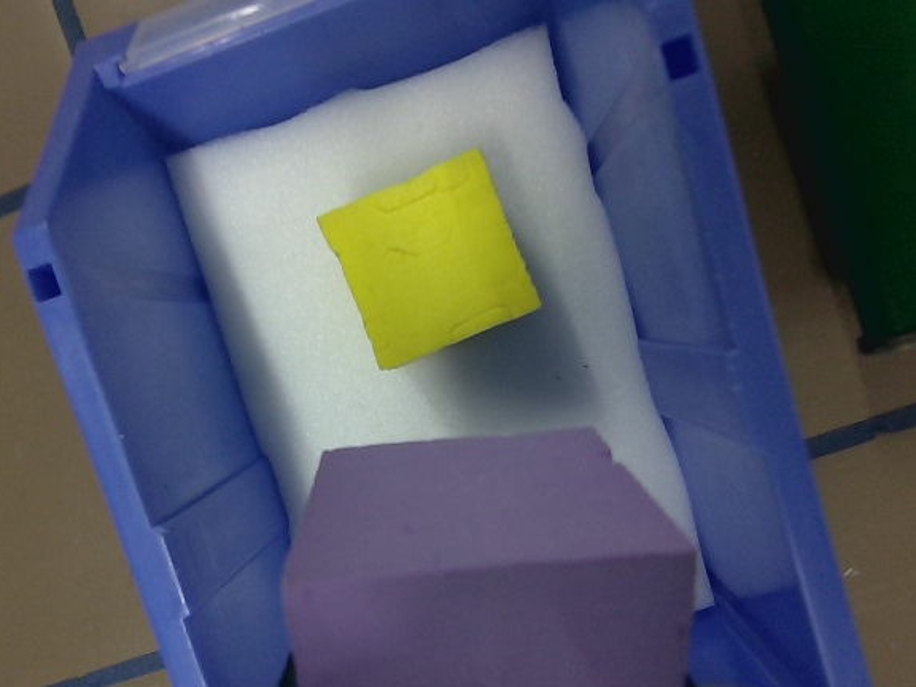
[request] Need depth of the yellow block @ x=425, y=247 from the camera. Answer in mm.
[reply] About 254 millimetres
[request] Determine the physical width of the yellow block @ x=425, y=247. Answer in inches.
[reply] About 2.3 inches
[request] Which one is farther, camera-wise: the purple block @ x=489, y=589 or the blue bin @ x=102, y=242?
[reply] The blue bin
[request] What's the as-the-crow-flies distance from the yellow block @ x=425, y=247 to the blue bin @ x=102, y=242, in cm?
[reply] About 10.9 centimetres
